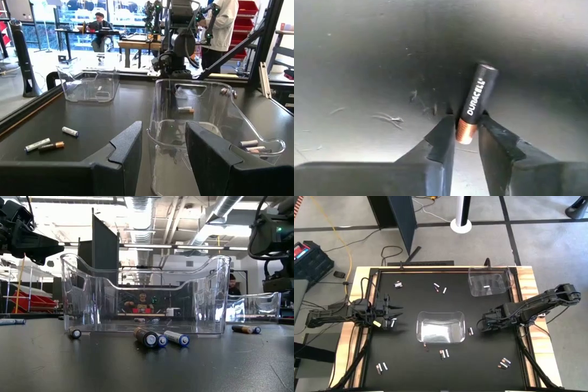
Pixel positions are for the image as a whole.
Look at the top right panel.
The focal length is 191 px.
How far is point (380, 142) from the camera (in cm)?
10.6
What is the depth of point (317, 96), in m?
0.10
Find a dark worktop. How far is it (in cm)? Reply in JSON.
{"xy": [344, 54], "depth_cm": 8.9}
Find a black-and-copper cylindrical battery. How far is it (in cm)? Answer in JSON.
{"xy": [474, 102], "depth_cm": 9.5}
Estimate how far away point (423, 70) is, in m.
0.09
